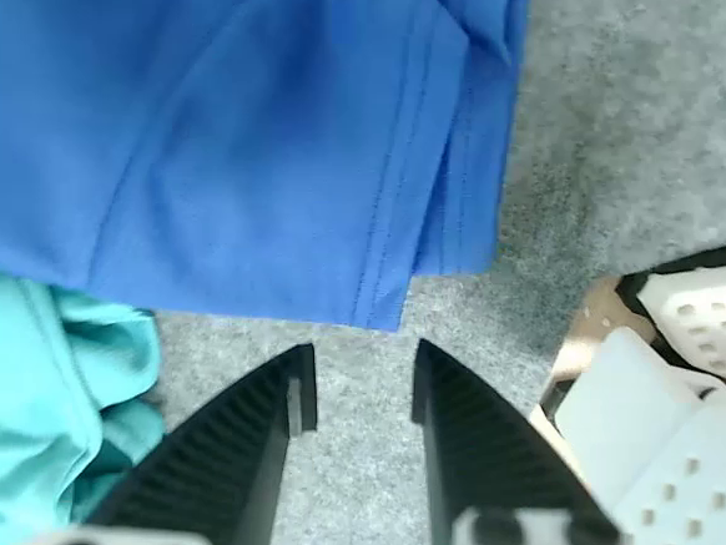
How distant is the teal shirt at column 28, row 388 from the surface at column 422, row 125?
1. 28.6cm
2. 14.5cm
2

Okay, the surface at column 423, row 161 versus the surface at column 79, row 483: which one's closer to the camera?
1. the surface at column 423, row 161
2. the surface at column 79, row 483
1

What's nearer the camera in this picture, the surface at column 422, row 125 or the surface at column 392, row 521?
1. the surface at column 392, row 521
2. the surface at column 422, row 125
2

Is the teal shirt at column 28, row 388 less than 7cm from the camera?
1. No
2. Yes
1

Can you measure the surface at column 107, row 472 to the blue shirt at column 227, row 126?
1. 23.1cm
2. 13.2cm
2

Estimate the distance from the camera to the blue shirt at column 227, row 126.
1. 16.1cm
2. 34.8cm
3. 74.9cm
1

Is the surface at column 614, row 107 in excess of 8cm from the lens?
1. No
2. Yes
2

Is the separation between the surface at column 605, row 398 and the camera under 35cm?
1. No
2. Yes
2

